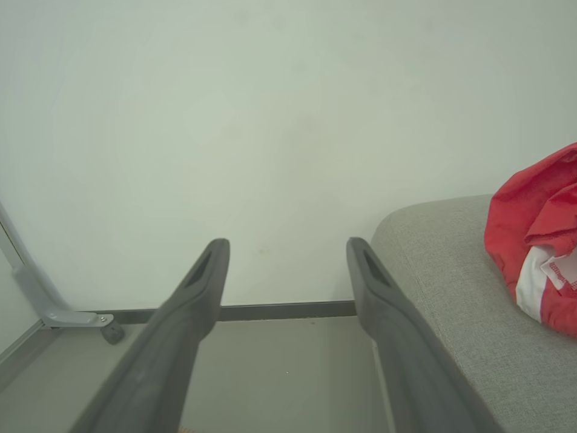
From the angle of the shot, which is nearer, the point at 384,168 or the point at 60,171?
the point at 384,168

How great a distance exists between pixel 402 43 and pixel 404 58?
0.072 feet

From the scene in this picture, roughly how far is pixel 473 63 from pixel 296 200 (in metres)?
0.393

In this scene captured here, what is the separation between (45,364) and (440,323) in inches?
36.89

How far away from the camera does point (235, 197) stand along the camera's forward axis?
64.5 centimetres

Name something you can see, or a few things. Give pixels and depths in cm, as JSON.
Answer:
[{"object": "seat", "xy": [456, 314], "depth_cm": 28.7}]

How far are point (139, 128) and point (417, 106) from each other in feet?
1.747

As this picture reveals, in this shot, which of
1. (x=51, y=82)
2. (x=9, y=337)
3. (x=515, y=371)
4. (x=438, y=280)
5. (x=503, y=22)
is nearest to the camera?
(x=515, y=371)

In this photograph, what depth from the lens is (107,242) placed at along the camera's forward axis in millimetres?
731

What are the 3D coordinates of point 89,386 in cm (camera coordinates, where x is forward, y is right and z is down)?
(64.2, -45.2, 38.6)

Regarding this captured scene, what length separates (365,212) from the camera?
2.047ft

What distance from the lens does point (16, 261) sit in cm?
74.7

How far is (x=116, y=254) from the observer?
74.2 cm

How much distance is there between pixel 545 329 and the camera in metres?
0.233

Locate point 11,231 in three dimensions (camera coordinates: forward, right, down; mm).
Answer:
(742, -700, 38)

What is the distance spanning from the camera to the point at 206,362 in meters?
0.672

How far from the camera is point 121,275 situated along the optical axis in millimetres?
769

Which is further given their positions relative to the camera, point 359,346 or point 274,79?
point 359,346
